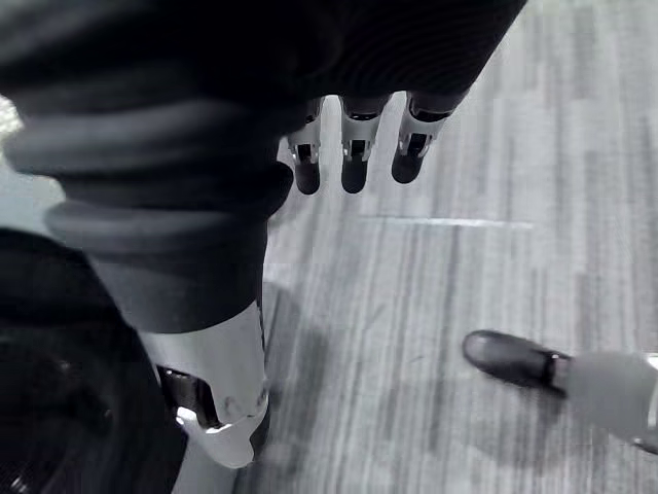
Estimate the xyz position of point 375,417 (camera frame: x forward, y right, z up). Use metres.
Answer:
(0.534, 0.095, -0.273)

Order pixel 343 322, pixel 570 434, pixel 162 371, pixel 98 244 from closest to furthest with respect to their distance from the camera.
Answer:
1. pixel 98 244
2. pixel 162 371
3. pixel 570 434
4. pixel 343 322

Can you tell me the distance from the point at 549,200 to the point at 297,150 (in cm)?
57.5

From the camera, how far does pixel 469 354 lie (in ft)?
1.619

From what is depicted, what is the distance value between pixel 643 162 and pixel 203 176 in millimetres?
738

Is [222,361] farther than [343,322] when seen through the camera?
No

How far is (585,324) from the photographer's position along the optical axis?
18.45 inches

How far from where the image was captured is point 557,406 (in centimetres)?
45.1

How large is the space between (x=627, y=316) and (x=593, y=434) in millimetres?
178

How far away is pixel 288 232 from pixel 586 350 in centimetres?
57.9

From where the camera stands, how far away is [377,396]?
54.4cm

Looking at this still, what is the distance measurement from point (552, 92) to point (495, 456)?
663 millimetres

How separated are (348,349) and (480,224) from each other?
13.30 inches

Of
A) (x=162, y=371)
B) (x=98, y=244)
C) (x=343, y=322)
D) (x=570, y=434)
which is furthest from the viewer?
(x=343, y=322)

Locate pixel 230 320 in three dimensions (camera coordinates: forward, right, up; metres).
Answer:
(0.062, -0.018, -0.012)

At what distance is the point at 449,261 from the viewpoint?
1.870ft

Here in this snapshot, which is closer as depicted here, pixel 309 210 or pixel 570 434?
pixel 570 434

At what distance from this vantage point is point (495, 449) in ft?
1.514

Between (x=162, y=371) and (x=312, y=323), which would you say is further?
(x=312, y=323)

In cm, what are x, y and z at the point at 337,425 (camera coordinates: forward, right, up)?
(55.3, 3.1, -29.8)

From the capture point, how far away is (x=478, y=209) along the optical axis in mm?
582

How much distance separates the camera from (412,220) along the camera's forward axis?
0.620 m

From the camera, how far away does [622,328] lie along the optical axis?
0.450 metres
